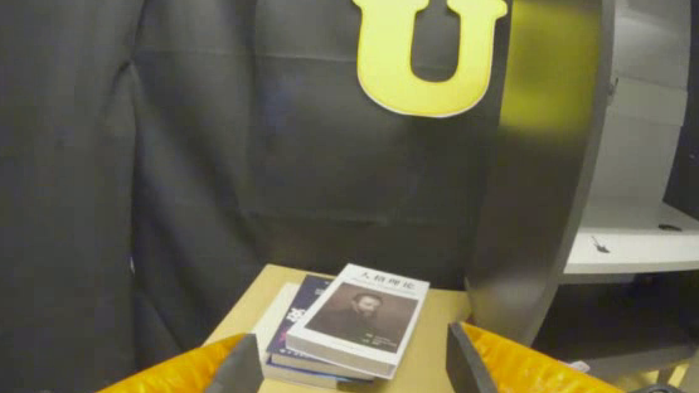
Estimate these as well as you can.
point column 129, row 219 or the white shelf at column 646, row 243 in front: The white shelf at column 646, row 243.
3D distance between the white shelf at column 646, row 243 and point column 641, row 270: 7.4 centimeters.
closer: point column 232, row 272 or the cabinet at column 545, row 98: The cabinet at column 545, row 98.
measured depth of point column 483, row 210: 73.9 centimeters.
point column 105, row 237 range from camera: 77.0 centimeters.
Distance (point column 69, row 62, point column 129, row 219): 43.7 centimeters.
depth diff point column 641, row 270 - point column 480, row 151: -44.9 centimeters.
